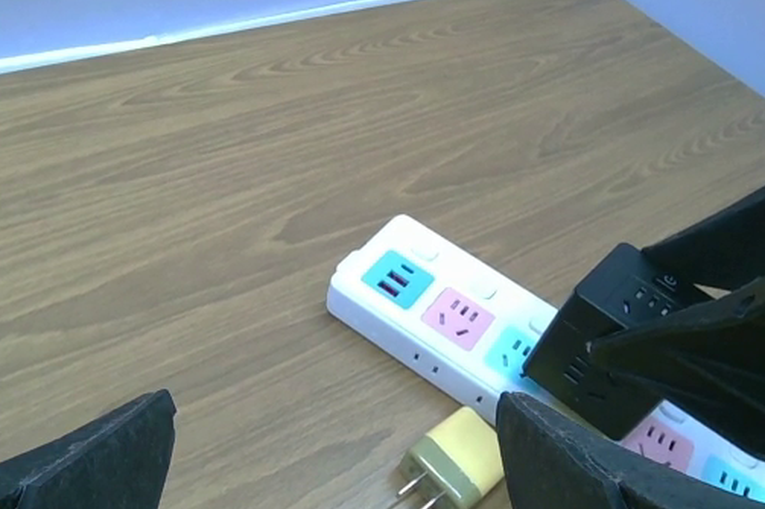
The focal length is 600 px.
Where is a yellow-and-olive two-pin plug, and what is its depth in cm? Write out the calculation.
Position in the image: (453, 467)
Edge pixels: (419, 439), (479, 499)
Apparent size = √((479 - 419)² + (499 - 439)²) = 85 px
Real size ≈ 4.0 cm
Depth = focal length × real size / apparent size = 600 × 4.0 / 85 = 28.2 cm
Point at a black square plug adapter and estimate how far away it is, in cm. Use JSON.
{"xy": [625, 292], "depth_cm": 26.1}
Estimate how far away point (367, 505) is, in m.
0.30
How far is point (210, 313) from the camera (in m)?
0.35
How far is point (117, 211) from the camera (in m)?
0.38
